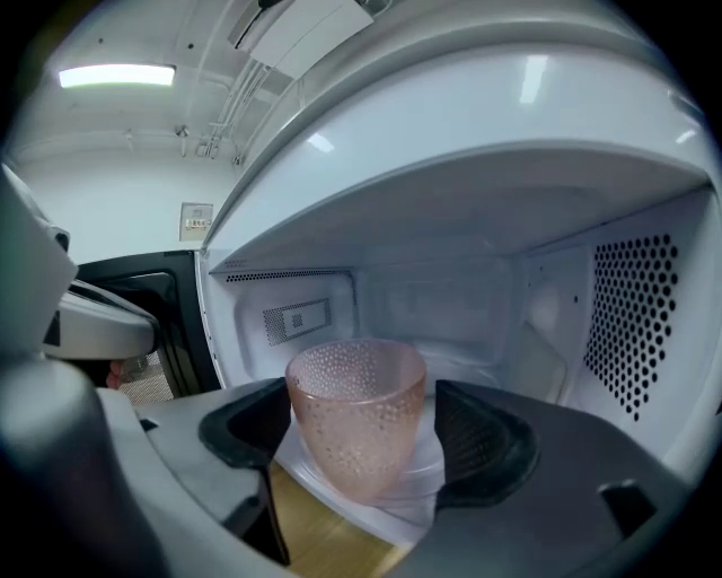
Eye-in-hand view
Locate the upright translucent pink dimpled cup and estimate the distance from the camera (centimetres).
<360, 413>, 6 centimeters
